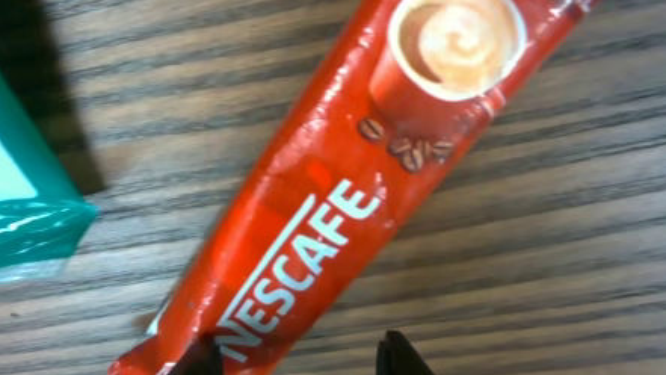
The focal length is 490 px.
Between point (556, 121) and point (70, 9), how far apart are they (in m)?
0.084

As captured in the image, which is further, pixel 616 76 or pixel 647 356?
pixel 647 356

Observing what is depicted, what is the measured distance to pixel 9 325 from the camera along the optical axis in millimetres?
109

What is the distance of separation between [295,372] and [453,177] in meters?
0.060

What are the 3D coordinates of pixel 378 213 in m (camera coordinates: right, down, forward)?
(0.007, 0.004, 0.080)

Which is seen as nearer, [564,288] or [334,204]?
[334,204]

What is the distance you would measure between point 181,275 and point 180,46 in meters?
0.048

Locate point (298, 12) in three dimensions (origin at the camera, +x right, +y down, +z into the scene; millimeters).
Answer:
(-6, -28, 78)

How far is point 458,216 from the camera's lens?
0.096 m

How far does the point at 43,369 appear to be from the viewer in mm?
115

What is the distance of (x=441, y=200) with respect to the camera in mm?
95

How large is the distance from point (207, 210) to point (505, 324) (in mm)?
69

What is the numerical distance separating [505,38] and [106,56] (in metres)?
0.063

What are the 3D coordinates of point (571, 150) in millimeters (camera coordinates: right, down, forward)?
(42, -7, 90)

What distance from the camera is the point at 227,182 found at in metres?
0.092

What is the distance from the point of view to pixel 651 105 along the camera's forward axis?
0.086 m

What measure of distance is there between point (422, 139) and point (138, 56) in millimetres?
49

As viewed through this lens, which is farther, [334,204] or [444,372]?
[444,372]

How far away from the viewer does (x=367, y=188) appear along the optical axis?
78 mm

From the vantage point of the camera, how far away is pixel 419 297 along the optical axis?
0.105 m

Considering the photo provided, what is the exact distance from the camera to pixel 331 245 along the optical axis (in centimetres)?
8.2
